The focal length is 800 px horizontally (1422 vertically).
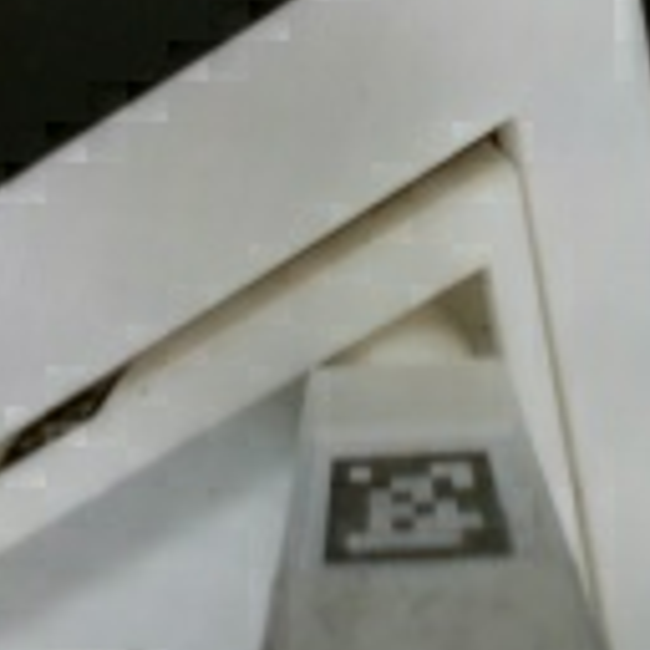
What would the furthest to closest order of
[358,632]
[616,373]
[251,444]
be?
[251,444]
[616,373]
[358,632]

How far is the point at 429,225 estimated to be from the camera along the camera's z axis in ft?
0.38

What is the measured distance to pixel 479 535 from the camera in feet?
0.29

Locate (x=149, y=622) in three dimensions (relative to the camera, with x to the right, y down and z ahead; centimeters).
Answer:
(-3.3, 3.2, 15.6)

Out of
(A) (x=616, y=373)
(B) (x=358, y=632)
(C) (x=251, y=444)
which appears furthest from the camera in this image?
(C) (x=251, y=444)

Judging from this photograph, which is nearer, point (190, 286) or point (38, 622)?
point (190, 286)

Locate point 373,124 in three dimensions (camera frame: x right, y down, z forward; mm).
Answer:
(7, -16, 115)

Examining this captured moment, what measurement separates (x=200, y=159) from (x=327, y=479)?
0.04 meters

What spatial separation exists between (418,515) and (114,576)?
0.267 feet

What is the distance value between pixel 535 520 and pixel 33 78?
10.1cm

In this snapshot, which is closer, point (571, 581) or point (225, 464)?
point (571, 581)

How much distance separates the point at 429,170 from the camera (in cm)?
11.6

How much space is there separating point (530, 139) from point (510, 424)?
0.078ft

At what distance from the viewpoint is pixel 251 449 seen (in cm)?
15.1

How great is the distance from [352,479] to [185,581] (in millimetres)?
64

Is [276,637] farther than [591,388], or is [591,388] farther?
[591,388]

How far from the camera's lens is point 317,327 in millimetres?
120

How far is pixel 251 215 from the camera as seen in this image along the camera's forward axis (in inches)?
4.66

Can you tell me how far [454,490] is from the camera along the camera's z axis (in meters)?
0.10

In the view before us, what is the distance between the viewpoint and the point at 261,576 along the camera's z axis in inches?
6.05

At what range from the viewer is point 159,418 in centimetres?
12.3

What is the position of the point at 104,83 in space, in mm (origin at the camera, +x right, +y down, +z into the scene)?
(-39, -24, 145)
